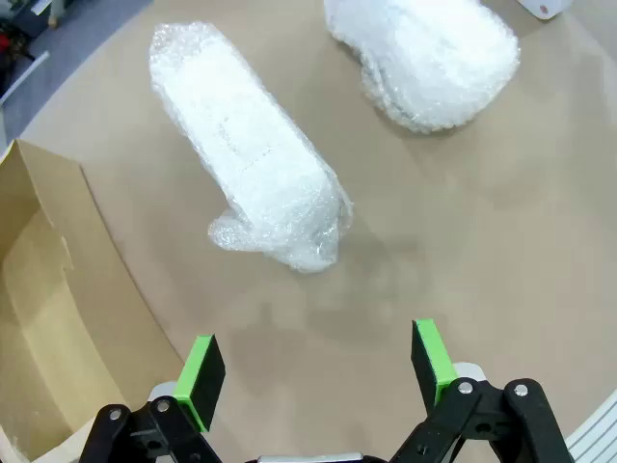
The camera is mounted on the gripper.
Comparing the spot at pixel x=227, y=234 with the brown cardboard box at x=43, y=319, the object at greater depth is the brown cardboard box at x=43, y=319.
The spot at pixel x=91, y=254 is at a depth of 23.3 centimeters.
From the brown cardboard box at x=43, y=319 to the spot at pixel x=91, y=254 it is 14.0 centimeters.
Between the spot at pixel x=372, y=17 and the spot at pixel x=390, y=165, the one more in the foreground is the spot at pixel x=372, y=17.
